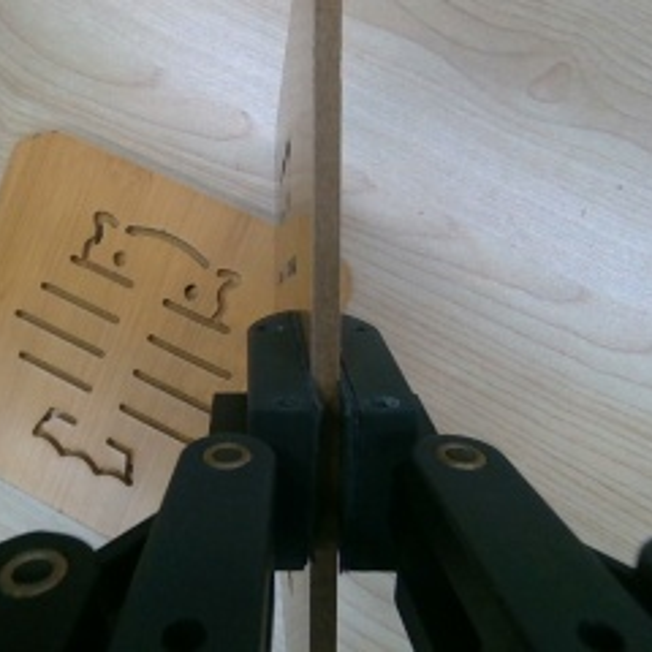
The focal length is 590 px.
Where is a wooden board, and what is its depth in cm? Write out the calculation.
Position in the image: (115, 297)
Opposite edges: (32, 494), (167, 179)
Span in the image = √((167 − 32)² + (494 − 179)²) = 343 px
Physical span ≈ 13.8 cm
Depth = focal length × physical span / span in the image = 590 × 13.8 / 343 = 23.7 cm
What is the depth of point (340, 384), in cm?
8.4
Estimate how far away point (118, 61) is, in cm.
23.0
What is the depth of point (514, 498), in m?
0.064
